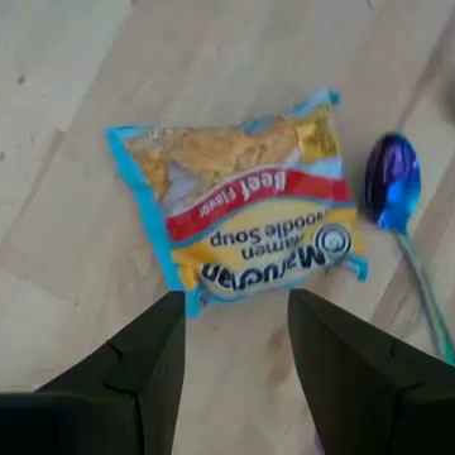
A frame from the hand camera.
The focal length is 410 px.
How far is the teal handle at (441, 336) displaced vertically from the end effector's aim, in the end effector frame? Roughly is fine.
down by 11 cm
Give the depth of the noodle packet at (239, 187) relative to the camera. Roughly is fine.
21 cm
L/R offset to the noodle packet at (239, 187) from the tips? Roughly is fine.
right by 1 cm
For the next grasp on the teal handle at (441, 336), shift left or shift right?
right
how far ahead of the gripper tips is the teal handle at (441, 336) along its axis
Roughly is fine.
15 cm
